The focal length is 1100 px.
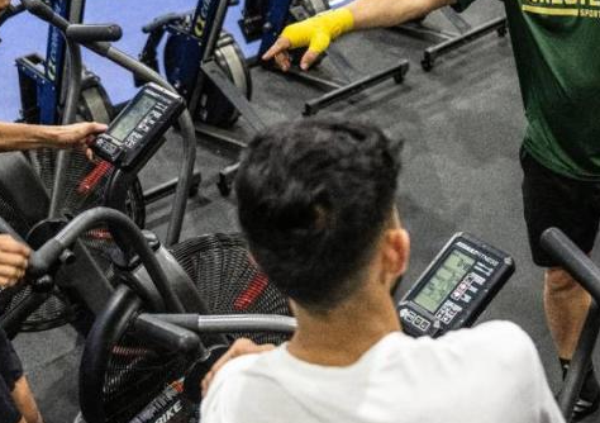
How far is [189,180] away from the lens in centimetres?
348

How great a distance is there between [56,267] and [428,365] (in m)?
1.24

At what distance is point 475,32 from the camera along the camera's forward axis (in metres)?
5.66

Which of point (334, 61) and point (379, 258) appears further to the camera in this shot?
point (334, 61)

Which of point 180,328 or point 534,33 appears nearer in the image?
point 180,328

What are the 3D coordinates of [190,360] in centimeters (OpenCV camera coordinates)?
(-22, 29, 219)

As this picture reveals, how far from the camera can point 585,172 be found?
9.25 ft

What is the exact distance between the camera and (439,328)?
7.15ft

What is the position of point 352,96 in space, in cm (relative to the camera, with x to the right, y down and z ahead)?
(25, -55, 522)

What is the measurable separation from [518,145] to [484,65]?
85 centimetres

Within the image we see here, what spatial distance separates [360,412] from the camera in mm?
1240

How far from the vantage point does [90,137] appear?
302 cm

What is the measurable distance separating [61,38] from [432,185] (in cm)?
161

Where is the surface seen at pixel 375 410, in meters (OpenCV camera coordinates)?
(0.08, 0.22, 1.24)

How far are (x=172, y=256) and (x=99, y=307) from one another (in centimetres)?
42

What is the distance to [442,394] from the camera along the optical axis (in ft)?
4.10

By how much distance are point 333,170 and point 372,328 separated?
20 centimetres

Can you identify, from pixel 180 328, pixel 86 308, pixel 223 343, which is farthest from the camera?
pixel 86 308

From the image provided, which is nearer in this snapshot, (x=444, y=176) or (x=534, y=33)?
(x=534, y=33)

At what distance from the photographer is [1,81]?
541cm

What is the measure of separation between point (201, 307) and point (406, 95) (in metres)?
2.74

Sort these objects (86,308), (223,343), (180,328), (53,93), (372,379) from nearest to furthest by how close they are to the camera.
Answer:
(372,379), (180,328), (223,343), (86,308), (53,93)

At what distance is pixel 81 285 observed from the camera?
3106 mm
